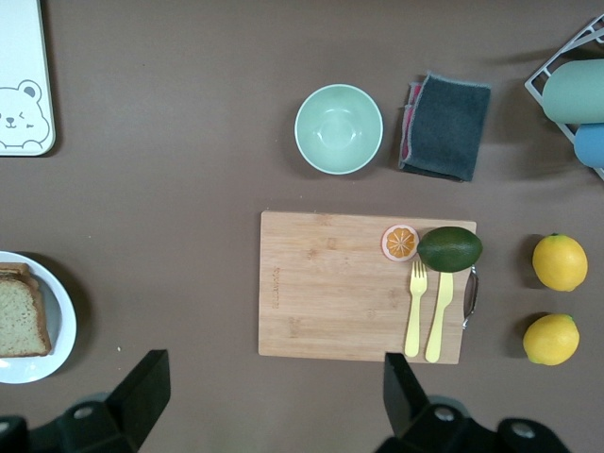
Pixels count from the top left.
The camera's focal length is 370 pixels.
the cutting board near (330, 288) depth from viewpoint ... 58 cm
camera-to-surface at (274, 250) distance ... 57 cm
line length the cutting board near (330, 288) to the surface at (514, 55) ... 44 cm
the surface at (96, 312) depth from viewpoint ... 61 cm
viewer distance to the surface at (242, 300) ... 60 cm
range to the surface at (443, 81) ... 52 cm
